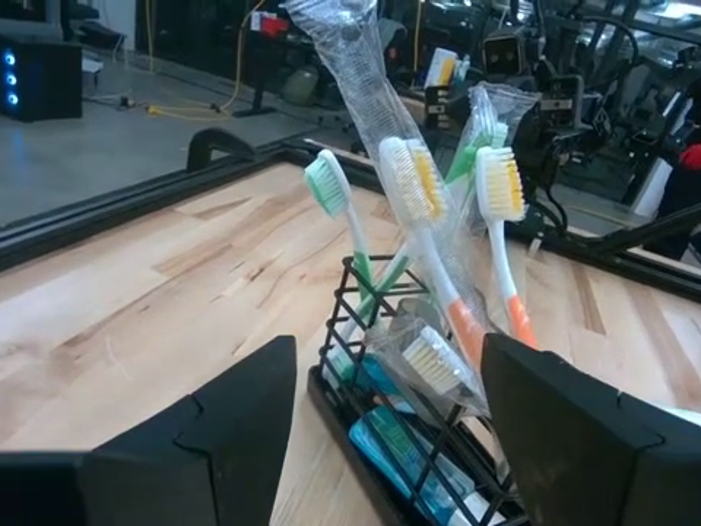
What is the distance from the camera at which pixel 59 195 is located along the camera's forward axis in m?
2.316

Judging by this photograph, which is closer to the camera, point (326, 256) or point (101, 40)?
point (326, 256)

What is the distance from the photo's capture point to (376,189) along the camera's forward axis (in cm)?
75.3

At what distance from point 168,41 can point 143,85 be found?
755 millimetres

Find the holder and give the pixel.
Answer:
(415, 425)

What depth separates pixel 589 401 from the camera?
0.071 meters

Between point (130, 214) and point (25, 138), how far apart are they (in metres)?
2.992

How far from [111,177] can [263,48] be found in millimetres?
2555

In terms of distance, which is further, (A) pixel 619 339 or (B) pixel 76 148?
(B) pixel 76 148

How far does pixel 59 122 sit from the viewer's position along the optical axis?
3.180 meters

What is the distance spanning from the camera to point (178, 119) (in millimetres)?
3854

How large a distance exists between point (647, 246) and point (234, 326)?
27.34 inches

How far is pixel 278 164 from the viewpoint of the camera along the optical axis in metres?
0.759

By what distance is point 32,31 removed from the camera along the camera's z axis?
3.069 m

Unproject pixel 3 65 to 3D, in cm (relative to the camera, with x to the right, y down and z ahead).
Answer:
(-213.2, -121.7, 289.6)

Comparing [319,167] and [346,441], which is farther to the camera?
[346,441]

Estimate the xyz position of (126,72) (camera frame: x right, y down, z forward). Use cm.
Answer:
(-221.0, -187.9, 465.6)

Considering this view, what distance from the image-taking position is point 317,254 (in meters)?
0.509
